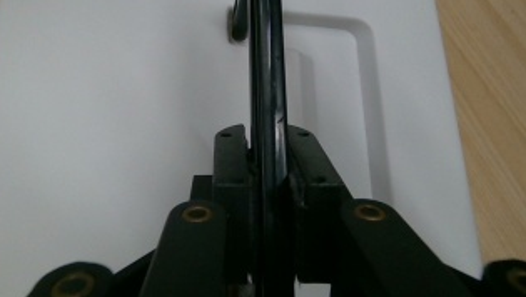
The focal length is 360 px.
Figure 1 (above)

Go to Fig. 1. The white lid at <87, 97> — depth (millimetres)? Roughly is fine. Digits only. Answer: 145
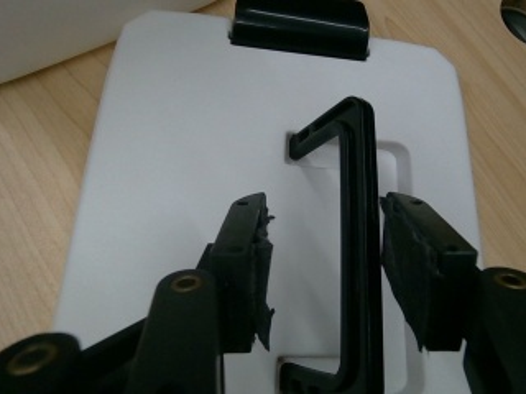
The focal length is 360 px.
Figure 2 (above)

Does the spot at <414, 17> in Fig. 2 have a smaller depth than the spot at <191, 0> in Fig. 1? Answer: nope
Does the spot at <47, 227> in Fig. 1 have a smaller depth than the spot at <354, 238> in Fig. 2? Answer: nope
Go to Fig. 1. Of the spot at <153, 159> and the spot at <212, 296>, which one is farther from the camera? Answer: spot at <153, 159>
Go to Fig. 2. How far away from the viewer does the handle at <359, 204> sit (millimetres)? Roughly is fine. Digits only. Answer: 91
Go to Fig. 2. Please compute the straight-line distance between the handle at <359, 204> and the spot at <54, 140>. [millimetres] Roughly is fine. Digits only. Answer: 160
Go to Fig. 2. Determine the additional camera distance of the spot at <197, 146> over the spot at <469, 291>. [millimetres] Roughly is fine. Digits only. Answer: 95
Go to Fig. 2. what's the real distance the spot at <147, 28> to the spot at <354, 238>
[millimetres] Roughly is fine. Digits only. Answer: 152
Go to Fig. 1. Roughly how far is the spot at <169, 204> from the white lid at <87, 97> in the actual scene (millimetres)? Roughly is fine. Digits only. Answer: 56
